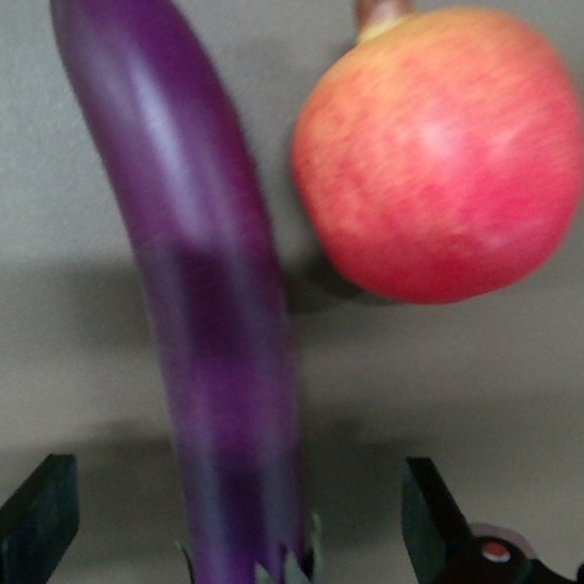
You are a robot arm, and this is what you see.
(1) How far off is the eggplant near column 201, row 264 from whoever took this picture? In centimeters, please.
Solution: Somewhere near 15.0 centimeters.
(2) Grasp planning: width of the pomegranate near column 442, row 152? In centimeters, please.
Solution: It measures about 7.6 centimeters.
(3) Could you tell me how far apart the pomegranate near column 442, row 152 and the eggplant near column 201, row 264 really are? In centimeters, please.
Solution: approx 6.7 centimeters
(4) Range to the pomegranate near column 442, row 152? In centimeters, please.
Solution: Looks like 13.4 centimeters.
